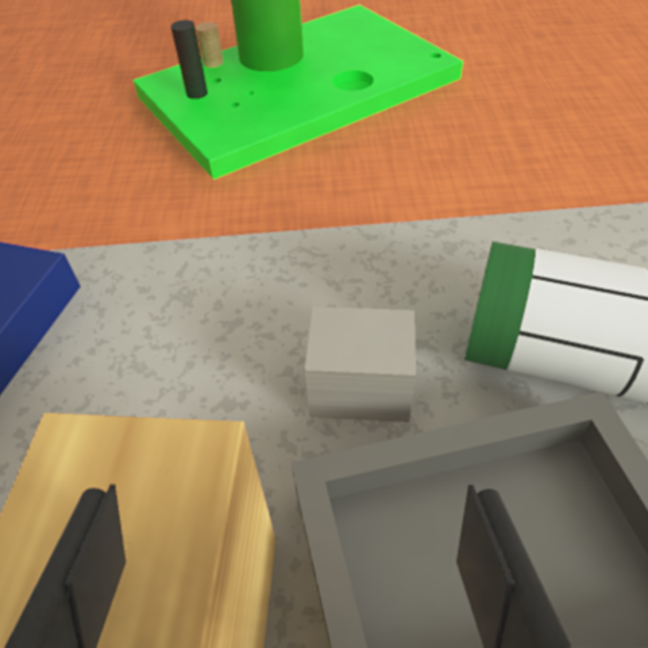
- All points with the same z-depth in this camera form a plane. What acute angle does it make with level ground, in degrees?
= 40
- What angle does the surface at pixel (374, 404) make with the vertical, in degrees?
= 0
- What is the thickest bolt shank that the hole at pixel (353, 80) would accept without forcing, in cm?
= 2.5
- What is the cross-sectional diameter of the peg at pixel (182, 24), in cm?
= 1.3
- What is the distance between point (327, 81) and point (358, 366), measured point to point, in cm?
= 22.7
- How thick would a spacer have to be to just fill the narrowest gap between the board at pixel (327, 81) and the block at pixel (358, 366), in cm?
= 13.4
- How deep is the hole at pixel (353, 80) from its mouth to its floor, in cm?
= 0.6
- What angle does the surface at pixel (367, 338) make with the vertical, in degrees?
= 90
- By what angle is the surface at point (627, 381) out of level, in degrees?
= 88
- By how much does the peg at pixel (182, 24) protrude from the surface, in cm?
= 4.0
